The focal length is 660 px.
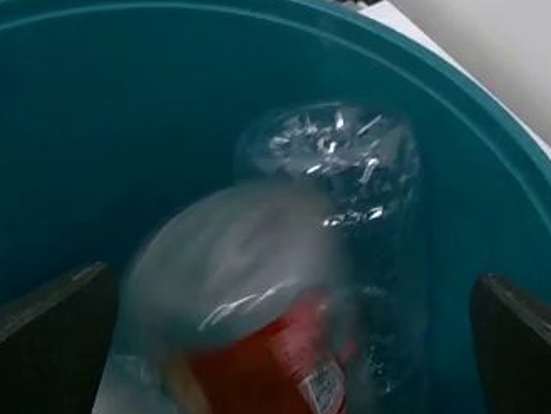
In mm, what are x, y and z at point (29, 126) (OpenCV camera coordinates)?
(-90, -29, 246)

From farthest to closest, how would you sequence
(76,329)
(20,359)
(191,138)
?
(191,138) > (76,329) > (20,359)

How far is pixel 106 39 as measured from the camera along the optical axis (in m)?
0.235

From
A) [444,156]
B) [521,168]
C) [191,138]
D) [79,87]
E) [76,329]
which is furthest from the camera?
[191,138]

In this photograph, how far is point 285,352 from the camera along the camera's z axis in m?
0.177

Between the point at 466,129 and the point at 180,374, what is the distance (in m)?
0.116

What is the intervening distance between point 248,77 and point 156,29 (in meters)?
0.037

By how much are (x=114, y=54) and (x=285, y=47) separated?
2.41 inches

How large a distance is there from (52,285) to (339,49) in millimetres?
137

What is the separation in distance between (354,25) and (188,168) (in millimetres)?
97

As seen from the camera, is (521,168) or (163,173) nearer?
(521,168)

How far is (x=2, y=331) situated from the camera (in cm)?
10.5

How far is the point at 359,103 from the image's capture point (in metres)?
0.230

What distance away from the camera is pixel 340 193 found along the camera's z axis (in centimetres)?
20.8

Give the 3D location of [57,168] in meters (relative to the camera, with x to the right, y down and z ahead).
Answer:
(-0.086, -0.015, 0.266)

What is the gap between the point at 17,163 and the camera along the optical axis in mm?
254

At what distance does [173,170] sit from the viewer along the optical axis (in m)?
0.282

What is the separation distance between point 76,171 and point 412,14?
1.642 ft

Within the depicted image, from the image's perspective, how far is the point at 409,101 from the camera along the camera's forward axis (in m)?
0.223

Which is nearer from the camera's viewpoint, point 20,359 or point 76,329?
point 20,359

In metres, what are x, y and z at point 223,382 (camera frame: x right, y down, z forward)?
(-0.014, 0.048, 0.181)

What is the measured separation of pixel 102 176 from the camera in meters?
0.277

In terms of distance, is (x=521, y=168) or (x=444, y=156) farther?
(x=444, y=156)
